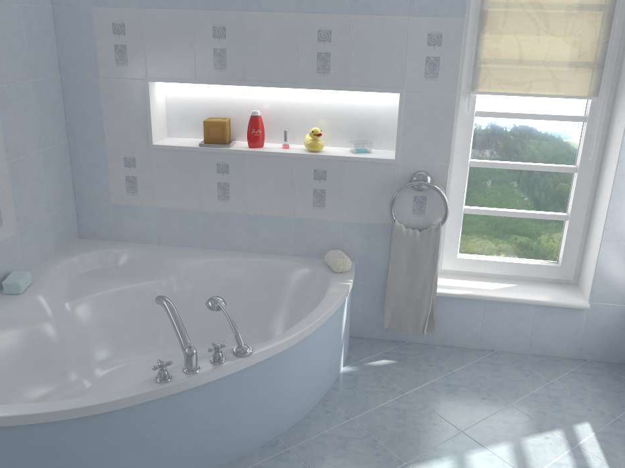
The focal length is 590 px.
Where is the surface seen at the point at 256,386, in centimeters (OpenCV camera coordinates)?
(-22, 59, 230)

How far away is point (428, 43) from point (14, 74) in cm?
187

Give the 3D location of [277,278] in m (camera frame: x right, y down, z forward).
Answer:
(-0.18, 0.23, 3.09)

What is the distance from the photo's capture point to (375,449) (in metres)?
2.41

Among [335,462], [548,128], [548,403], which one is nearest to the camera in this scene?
[335,462]

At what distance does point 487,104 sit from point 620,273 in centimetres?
106

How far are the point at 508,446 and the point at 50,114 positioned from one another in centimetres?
263

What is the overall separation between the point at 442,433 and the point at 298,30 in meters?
1.92

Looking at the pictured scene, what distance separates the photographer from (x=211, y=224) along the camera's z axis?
3.16 meters

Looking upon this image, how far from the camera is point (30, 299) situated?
2.64 m

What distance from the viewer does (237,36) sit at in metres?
2.81

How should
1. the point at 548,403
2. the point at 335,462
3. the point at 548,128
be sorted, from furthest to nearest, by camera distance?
the point at 548,128 → the point at 548,403 → the point at 335,462

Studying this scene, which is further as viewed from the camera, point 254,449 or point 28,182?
point 28,182

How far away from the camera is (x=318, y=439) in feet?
8.07

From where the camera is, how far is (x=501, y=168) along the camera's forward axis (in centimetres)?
303

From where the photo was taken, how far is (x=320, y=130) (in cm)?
297

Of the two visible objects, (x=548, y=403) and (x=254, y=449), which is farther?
(x=548, y=403)

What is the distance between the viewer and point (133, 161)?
10.2 ft

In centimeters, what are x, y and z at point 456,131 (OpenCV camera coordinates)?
(73, -52, 300)

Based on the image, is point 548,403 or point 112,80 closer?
point 548,403

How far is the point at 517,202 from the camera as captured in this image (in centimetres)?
307

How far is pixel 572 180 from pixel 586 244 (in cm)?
36

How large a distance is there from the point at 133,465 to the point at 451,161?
2.05 metres
